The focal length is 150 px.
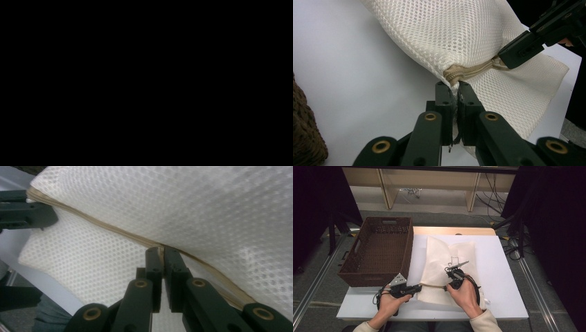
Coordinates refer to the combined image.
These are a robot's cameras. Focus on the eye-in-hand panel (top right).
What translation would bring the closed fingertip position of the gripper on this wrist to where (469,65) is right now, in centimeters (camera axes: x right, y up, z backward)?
(1.6, 2.3, -1.6)

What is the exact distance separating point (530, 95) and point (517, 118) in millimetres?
54

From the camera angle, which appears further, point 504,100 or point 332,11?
point 332,11

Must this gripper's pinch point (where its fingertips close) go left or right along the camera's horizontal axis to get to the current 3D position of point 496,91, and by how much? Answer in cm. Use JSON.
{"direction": "right", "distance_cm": 5.1}

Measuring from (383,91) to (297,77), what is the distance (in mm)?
79

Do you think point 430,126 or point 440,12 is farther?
point 440,12

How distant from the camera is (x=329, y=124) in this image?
0.123 metres

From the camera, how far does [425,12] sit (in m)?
0.138

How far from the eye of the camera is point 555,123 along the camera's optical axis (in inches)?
8.15

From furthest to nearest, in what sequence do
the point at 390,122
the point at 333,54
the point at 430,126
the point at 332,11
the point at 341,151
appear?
the point at 332,11, the point at 333,54, the point at 390,122, the point at 341,151, the point at 430,126

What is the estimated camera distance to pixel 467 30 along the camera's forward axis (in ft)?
0.464

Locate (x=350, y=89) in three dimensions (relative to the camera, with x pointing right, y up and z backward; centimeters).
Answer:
(-8.9, -0.6, -14.9)

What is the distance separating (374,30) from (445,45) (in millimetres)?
153

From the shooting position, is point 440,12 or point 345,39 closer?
point 440,12

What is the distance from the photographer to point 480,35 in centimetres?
15.3

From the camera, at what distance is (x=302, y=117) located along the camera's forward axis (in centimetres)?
9.1

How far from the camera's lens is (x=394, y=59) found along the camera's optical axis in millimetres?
195

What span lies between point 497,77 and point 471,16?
0.075 metres

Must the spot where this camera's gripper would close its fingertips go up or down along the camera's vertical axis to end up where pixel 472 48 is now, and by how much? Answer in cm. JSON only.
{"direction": "up", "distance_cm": 4.0}

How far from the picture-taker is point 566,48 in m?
0.429

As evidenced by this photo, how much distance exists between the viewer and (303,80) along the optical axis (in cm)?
14.1

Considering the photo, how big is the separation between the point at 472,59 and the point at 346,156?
0.128m

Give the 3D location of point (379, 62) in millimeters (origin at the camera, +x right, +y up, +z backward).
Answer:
(-74, 25, -183)

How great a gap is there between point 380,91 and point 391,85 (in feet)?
0.045

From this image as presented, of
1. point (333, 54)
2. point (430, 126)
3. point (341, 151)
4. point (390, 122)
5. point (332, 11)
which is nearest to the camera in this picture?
point (430, 126)

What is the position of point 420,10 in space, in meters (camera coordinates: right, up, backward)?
(-0.017, 0.066, -0.136)

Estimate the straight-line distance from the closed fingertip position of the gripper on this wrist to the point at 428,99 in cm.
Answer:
6.1
